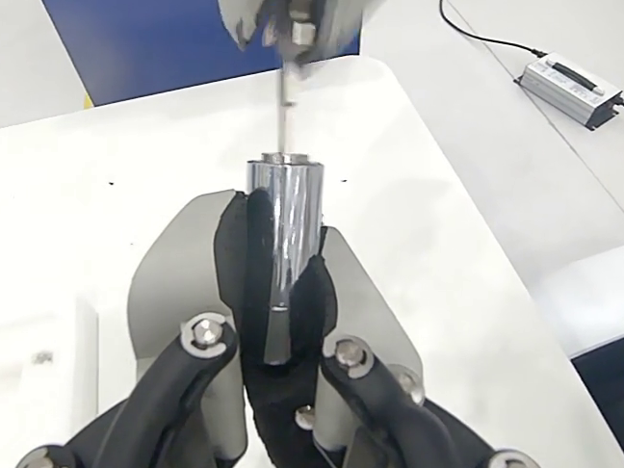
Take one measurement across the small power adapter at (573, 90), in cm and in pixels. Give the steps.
Physical span ≈ 28.7 cm
Endpoints: (528, 64), (614, 115)
Apparent span = √((614 − 528)² + (115 − 64)²) = 100 px
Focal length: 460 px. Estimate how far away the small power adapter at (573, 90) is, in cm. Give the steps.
Distance from the camera = focal length × physical span ÷ apparent span = 460 × 28.7 ÷ 100 = 132.0 cm
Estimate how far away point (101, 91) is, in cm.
65.6
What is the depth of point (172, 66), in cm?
63.9
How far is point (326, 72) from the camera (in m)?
0.591
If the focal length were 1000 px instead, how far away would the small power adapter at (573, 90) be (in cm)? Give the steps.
Distance from the camera = focal length × physical span ÷ apparent span = 1000 × 28.7 ÷ 100 = 287.0 cm
